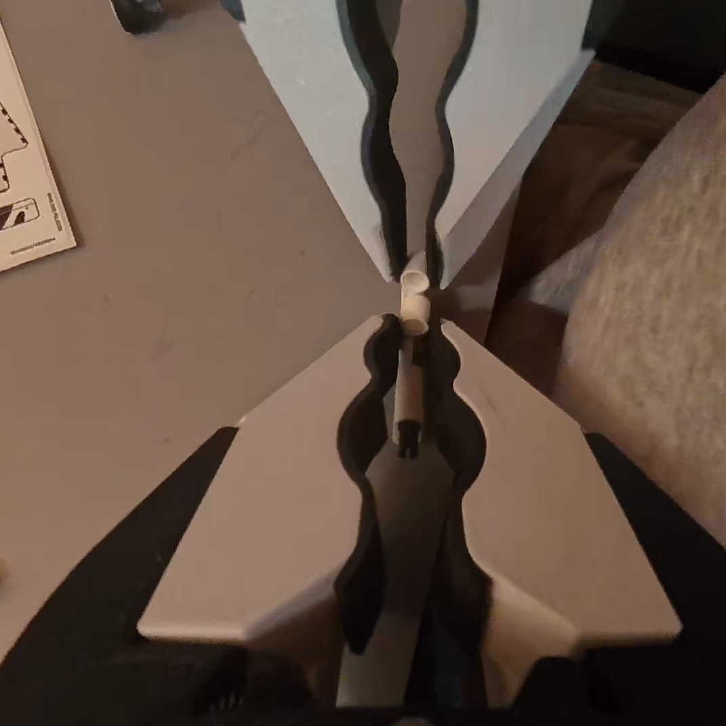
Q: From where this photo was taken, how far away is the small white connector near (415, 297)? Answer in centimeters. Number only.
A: 14.2
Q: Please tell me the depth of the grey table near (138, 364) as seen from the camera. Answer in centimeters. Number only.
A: 16.2
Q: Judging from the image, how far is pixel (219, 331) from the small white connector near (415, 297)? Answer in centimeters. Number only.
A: 6.0
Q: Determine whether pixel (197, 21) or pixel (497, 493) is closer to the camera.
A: pixel (497, 493)
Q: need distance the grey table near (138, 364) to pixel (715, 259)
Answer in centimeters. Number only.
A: 14.8
